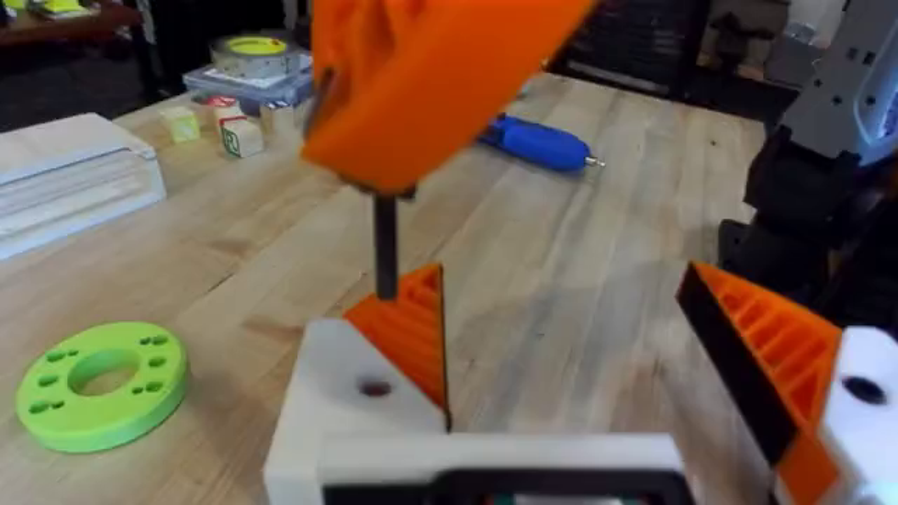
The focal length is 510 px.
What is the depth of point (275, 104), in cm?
62.6
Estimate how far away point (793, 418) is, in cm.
11.1
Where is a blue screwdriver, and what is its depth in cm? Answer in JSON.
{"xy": [535, 142], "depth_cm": 60.9}
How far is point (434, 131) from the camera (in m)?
0.076
